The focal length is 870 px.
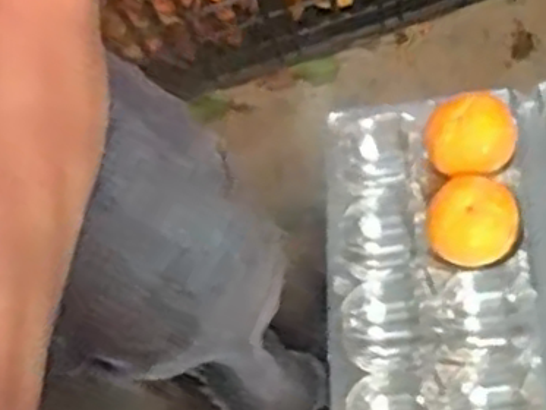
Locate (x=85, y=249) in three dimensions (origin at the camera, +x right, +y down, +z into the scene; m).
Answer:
(-0.074, 0.018, 0.365)

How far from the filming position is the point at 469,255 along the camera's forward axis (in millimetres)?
538

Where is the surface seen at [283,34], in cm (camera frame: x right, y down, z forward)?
(1.1, -16.9, 87.0)

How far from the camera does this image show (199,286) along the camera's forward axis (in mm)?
376

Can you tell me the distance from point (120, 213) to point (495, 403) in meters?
0.30

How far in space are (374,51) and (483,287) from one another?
371mm

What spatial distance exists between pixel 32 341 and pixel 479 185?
0.34 meters

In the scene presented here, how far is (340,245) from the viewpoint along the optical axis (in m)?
0.61

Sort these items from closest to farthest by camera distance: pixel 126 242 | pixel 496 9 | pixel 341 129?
pixel 126 242, pixel 341 129, pixel 496 9

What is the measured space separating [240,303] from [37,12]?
15.4 centimetres

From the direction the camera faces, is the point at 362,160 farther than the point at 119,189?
Yes

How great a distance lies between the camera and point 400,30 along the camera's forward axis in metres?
0.87

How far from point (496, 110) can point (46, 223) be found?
0.35 meters

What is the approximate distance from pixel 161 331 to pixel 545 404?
0.27 metres

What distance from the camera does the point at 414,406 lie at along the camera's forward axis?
56.8 centimetres

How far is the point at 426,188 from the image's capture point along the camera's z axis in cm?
57.6

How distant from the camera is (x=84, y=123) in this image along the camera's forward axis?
0.34m

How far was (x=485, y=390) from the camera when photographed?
54.8 centimetres

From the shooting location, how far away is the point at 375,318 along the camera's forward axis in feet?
1.95

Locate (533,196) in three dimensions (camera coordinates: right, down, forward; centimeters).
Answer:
(18.1, -0.5, 59.0)

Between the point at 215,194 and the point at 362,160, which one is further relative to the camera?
the point at 362,160

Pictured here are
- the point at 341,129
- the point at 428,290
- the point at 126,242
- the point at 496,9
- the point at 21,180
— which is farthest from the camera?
the point at 496,9
